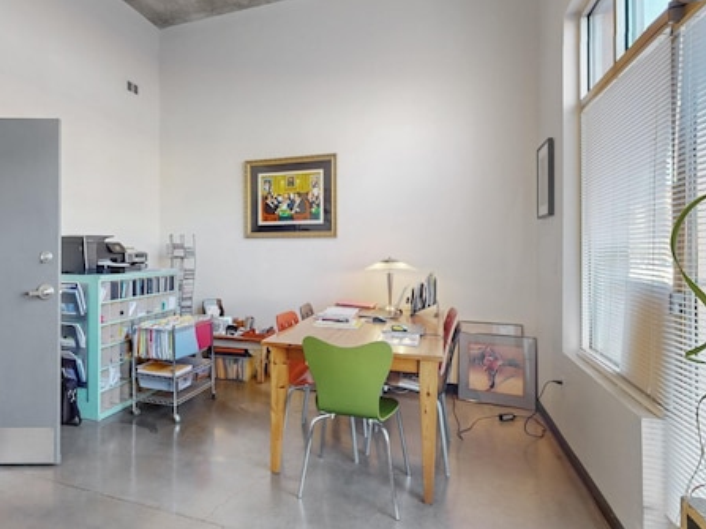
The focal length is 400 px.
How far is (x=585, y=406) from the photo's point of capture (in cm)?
249

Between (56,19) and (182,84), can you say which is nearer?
(56,19)

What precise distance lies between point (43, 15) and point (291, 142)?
8.03ft

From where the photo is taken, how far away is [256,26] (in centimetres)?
427

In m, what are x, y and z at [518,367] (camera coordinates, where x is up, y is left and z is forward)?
(-0.89, -1.40, 3.73)

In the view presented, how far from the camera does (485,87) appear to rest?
3.81 meters

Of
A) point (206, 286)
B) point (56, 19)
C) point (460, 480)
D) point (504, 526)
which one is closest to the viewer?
point (504, 526)

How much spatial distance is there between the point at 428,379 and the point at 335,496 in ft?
2.72

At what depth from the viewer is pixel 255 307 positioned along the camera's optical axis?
14.2 ft

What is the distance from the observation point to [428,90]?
12.8 feet

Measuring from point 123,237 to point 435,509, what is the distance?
375 cm

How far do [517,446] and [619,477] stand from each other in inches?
38.8

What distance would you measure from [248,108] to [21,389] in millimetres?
3370

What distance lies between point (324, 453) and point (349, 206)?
7.64 feet

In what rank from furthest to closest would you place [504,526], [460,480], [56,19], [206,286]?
[206,286] → [56,19] → [460,480] → [504,526]

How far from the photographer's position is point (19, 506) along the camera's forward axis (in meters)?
1.92

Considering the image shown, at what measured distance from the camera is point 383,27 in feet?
13.0

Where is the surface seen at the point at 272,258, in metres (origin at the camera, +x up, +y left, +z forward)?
(0.07, 0.91, 4.28)

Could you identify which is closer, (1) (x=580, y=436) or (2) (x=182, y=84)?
(1) (x=580, y=436)

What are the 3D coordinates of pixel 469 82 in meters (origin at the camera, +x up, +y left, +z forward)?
(1.67, -1.03, 3.84)

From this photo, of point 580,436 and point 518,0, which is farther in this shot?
point 518,0

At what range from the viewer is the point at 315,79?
415cm

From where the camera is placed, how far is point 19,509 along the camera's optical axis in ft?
6.22
